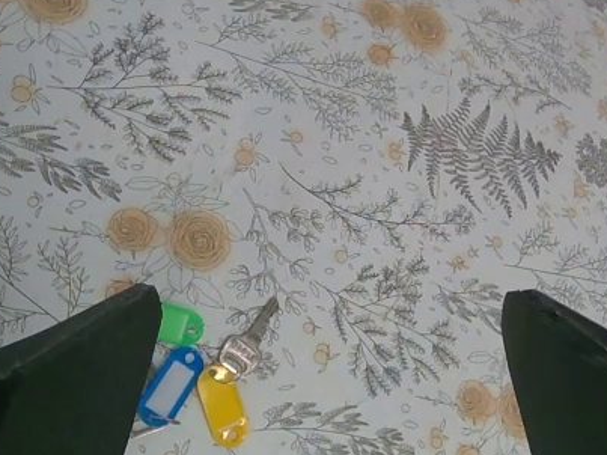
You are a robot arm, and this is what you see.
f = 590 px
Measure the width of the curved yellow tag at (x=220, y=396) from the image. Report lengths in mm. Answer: 21 mm
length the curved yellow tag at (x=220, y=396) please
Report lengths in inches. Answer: 1.9 in
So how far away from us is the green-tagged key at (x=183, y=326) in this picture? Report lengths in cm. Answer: 34.8 cm
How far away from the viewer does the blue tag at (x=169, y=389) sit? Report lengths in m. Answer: 0.335 m
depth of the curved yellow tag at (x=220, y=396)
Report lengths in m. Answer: 0.345 m
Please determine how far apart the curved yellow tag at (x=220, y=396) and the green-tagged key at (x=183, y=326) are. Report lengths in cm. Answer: 4.7 cm
